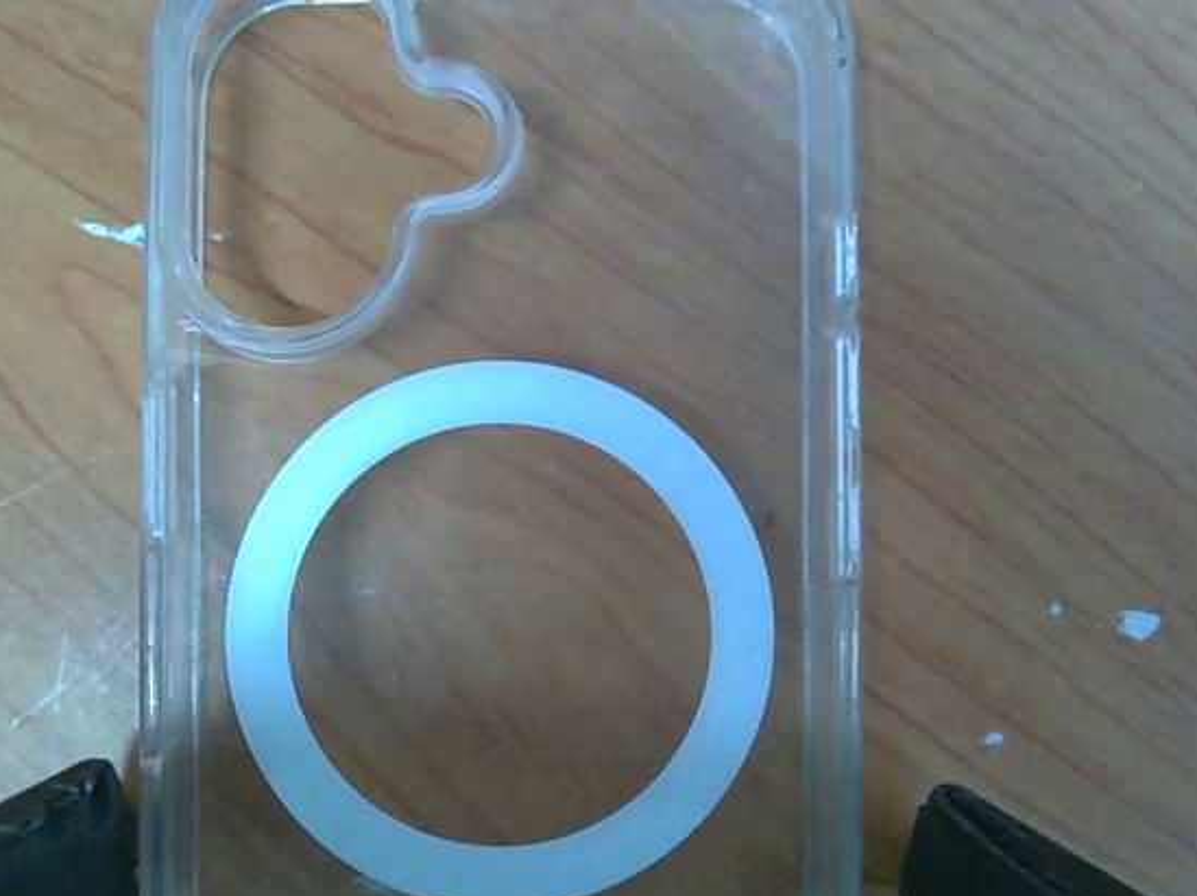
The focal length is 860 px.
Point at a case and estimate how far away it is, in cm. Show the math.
Location: (502, 565)
Edges: (144, 523), (860, 523)
Size in pixels = 860 - 144 = 716 px
True size ≈ 8.3 cm
Distance from the camera = focal length × true size / size in pixels = 860 × 8.3 / 716 = 10.0 cm
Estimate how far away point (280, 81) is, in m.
0.099
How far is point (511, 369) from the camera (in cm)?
9.8
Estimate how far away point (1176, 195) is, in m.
0.099
